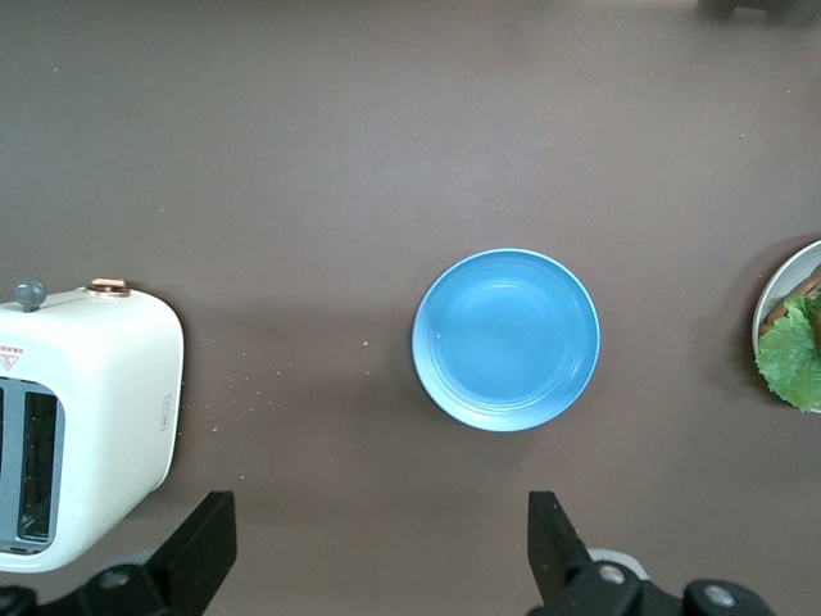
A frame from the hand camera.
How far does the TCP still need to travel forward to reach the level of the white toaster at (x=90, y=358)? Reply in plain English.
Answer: Along the gripper's pointing direction, the white toaster at (x=90, y=358) lies ahead of the fingertips by 22.9 centimetres.
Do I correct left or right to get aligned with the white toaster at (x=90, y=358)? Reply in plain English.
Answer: The side of the gripper that the white toaster at (x=90, y=358) is on is the left.
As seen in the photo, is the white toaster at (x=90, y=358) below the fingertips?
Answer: No.
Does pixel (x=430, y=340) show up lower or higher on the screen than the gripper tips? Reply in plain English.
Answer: In the shot, pixel (x=430, y=340) appears higher than the gripper tips.
